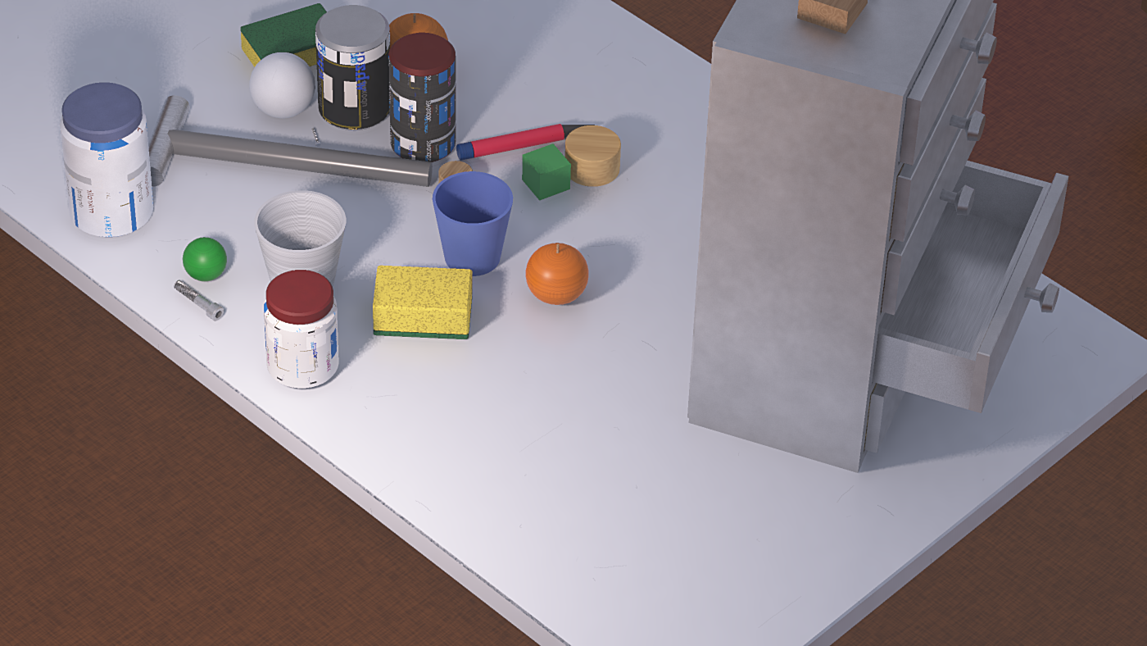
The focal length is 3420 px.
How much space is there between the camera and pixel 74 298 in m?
4.309

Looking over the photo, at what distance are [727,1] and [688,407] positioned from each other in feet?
5.499

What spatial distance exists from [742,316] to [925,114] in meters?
0.287

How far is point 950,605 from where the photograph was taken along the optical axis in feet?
13.050

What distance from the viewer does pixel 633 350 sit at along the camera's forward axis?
3.253 metres

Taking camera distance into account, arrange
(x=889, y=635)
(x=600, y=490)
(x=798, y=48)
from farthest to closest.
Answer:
(x=889, y=635)
(x=600, y=490)
(x=798, y=48)

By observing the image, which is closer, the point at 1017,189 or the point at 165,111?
the point at 1017,189

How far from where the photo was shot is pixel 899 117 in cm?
284.5

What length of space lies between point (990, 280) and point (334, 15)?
28.54 inches

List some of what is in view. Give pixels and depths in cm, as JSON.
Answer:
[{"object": "jar", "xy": [106, 160], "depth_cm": 327.1}, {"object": "can", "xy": [353, 67], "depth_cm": 340.7}]

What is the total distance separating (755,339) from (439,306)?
0.330 meters

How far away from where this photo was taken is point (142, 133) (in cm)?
328.2

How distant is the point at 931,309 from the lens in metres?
3.154

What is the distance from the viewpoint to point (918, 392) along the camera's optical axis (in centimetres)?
307.5

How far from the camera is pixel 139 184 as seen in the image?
10.874 feet

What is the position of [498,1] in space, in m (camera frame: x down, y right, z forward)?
(-0.341, -0.080, 3.625)

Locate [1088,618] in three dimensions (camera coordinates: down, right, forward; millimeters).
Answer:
(343, 598, 3968)

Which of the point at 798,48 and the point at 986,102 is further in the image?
the point at 986,102
